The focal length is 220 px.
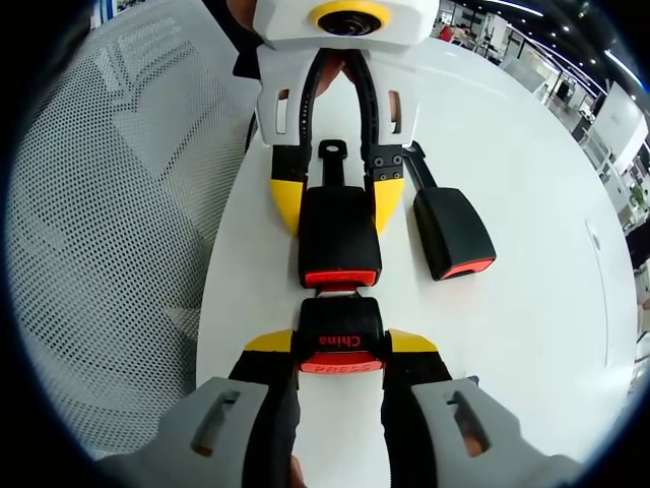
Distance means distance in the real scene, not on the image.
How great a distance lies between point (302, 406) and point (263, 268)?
0.099 meters

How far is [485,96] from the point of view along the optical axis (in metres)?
0.334

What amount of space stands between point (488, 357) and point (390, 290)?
4.05 inches

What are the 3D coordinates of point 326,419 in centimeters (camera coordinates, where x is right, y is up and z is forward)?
(-0.3, -11.2, 10.3)

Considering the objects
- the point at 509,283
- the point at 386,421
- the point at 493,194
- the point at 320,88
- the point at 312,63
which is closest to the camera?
the point at 386,421

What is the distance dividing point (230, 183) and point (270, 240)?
0.096 metres

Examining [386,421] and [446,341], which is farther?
[446,341]

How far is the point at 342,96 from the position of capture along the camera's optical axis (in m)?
0.266

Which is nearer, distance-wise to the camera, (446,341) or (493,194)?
(446,341)

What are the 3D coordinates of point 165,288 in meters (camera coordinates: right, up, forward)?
(-0.134, -0.036, 0.132)

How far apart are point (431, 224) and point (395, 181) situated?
42 mm

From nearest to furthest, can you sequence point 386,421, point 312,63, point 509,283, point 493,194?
point 386,421, point 312,63, point 509,283, point 493,194

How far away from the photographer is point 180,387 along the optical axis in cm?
10.8

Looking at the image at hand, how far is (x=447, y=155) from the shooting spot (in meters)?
0.213

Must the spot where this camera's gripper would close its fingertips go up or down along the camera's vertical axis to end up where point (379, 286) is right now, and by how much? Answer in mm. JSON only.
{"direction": "up", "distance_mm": 32}

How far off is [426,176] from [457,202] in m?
0.050

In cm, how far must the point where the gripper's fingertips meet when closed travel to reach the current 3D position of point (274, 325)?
4.3

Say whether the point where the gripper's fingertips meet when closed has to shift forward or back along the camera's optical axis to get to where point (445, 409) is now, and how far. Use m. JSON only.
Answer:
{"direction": "back", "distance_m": 0.082}

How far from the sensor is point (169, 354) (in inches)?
4.50

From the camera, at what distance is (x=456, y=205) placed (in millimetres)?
145

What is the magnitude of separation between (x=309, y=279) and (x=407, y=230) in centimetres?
9.0

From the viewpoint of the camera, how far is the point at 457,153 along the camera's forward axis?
0.217 m

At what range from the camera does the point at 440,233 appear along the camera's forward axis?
0.449 feet

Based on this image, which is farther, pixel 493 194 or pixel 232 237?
pixel 493 194

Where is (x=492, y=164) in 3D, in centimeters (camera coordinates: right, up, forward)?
(21.4, 10.6, 21.5)

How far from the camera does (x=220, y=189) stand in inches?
7.65

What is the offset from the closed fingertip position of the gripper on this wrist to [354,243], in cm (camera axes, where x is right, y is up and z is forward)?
(1.0, 6.2, 0.3)
